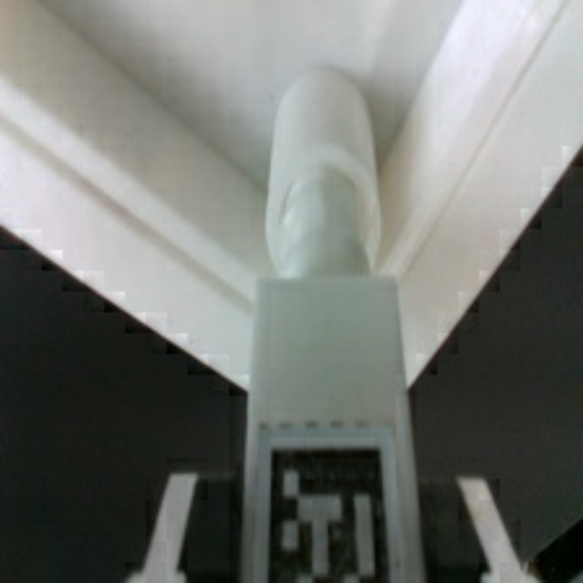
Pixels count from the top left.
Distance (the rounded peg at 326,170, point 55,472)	20.6 centimetres
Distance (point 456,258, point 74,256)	11.5 centimetres
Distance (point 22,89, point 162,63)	3.8 centimetres
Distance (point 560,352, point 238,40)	14.9 centimetres
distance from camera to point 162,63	12.9 centimetres
